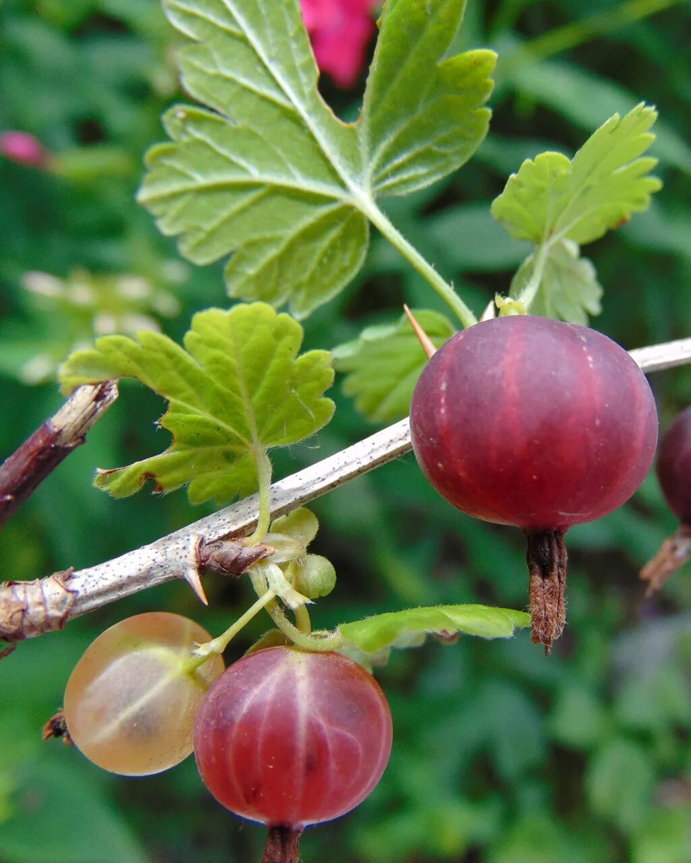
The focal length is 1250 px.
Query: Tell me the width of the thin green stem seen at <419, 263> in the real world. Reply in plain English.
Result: Something like 0.1 cm.
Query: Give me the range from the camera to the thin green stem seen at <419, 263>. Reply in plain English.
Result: Approximately 10.0 cm.
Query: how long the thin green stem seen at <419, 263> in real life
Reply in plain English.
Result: Maybe 1.3 cm.
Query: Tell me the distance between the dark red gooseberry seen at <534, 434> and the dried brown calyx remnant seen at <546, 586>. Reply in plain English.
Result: About 1.1 cm apart.
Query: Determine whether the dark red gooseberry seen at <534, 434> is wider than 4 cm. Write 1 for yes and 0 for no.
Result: 0
